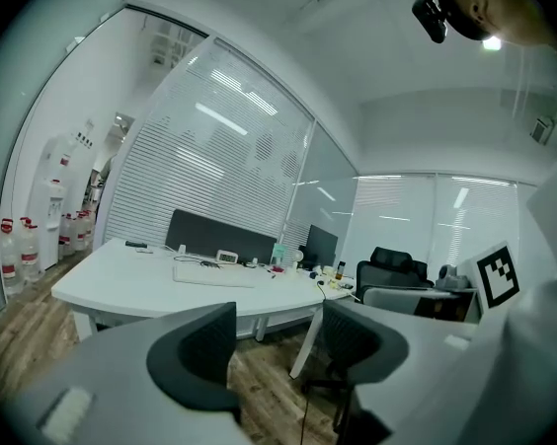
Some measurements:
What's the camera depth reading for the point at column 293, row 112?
About 1.347 metres.
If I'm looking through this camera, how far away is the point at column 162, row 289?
About 0.389 metres from the camera.
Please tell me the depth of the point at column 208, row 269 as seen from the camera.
About 0.671 metres from the camera.
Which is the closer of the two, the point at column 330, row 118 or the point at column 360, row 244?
That's the point at column 330, row 118.
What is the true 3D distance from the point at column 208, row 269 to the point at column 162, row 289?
About 0.285 metres apart.
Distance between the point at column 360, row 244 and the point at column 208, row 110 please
It comes to 2.397 metres.
